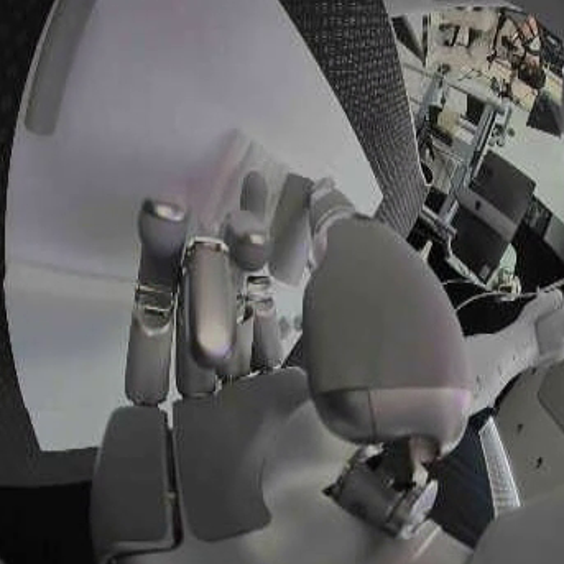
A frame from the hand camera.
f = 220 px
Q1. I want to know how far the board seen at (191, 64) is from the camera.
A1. 8.3 centimetres

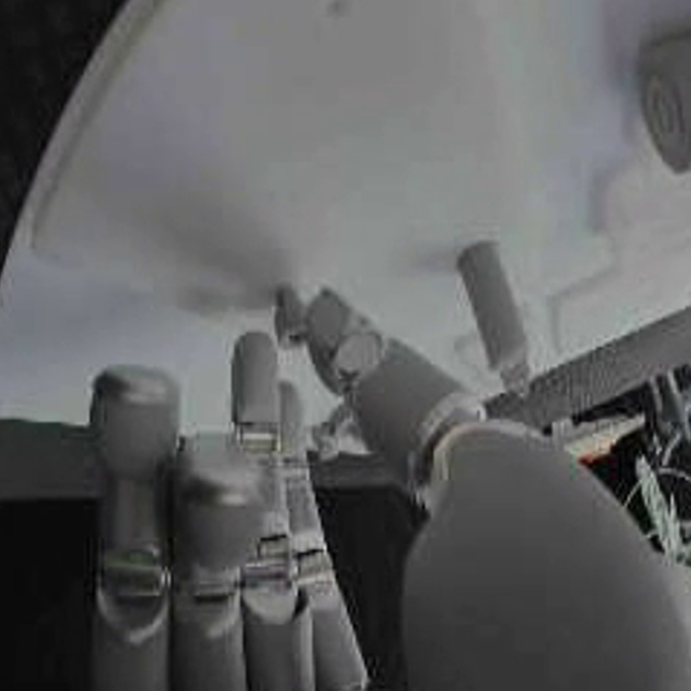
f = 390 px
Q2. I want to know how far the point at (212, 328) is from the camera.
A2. 15.8 centimetres

